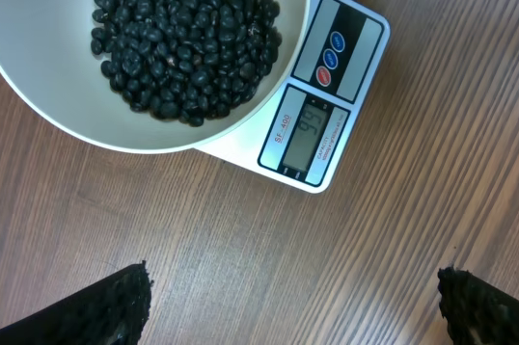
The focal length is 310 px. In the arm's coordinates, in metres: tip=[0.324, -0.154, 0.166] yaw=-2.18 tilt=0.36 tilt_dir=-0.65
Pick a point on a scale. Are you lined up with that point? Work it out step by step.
Scale: at (287, 144)
Where the gripper would land: (297, 192)
Gap right in the picture: about -0.009 m
Gap up in the picture: about 0.043 m
Picture right, in the arm's axes = (cos(yaw), sin(yaw)) = (cos(-2.18), sin(-2.18)) = (-0.572, -0.820)
Picture up, in the arm's axes = (-sin(yaw), cos(yaw)) = (0.820, -0.572)
Move = gap right * picture right + gap up * picture up = -0.009 * (-0.572, -0.820) + 0.043 * (0.820, -0.572) = (0.040, -0.017) m
Target = tip + move = (0.324, -0.154) + (0.040, -0.017) = (0.364, -0.171) m
Length of the move = sqrt(0.040^2 + (-0.017)^2) = 0.043 m
Lined up (within 0.02 m)? 0.043 >= 0.02, so no
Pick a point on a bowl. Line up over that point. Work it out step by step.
Bowl: at (47, 65)
Where the gripper would land: (297, 192)
Gap right in the picture: about -0.147 m
Gap up in the picture: about 0.086 m
Picture right, in the arm's axes = (cos(yaw), sin(yaw)) = (cos(-2.18), sin(-2.18)) = (-0.572, -0.820)
Picture up, in the arm's axes = (-sin(yaw), cos(yaw)) = (0.820, -0.572)
Move = gap right * picture right + gap up * picture up = -0.147 * (-0.572, -0.820) + 0.086 * (0.820, -0.572) = (0.155, 0.071) m
Target = tip + move = (0.324, -0.154) + (0.155, 0.071) = (0.479, -0.083) m
Length of the move = sqrt(0.155^2 + 0.071^2) = 0.170 m
Lined up before the move (within 0.02 m)? 0.170 >= 0.02, so no
